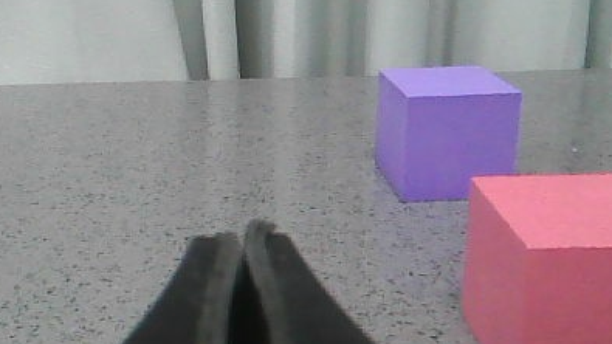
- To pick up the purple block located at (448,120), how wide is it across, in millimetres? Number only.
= 79
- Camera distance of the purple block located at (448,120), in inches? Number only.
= 15.6
